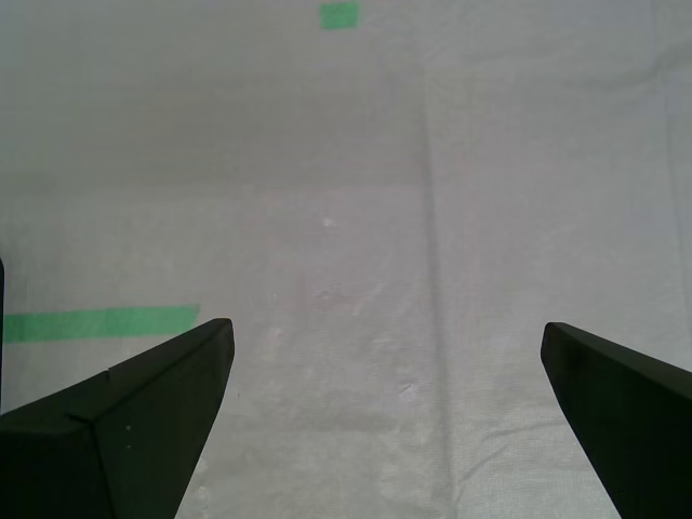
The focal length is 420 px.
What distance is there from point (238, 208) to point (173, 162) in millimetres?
56

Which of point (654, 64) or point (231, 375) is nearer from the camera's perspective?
point (231, 375)

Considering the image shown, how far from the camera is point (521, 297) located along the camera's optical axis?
0.927 ft

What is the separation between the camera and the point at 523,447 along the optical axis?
0.276 meters

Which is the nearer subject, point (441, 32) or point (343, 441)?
point (343, 441)

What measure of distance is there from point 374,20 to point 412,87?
0.058 metres

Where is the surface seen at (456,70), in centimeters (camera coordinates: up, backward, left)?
(13.6, -29.6, -7.4)

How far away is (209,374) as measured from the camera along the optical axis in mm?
90

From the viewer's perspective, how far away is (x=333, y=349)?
278 mm

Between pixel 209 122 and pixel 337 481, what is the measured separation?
25.8cm

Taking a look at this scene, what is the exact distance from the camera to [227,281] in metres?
0.281

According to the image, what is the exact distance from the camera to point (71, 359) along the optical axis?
0.904 ft

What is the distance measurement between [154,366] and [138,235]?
0.238 m

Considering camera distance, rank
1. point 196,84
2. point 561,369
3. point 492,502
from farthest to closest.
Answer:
point 196,84 > point 492,502 > point 561,369

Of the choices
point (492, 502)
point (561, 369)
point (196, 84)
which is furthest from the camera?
point (196, 84)

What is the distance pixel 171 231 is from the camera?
0.284 meters

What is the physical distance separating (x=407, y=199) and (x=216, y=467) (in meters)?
0.218

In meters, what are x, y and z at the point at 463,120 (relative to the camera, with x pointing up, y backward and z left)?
(0.099, -0.292, -0.077)

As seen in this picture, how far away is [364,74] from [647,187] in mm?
213

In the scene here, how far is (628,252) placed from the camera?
0.934ft

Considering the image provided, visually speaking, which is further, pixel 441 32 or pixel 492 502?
pixel 441 32

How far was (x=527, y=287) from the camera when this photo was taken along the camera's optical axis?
28.3cm

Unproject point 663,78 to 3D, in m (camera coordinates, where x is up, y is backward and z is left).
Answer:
(0.131, -0.296, -0.221)
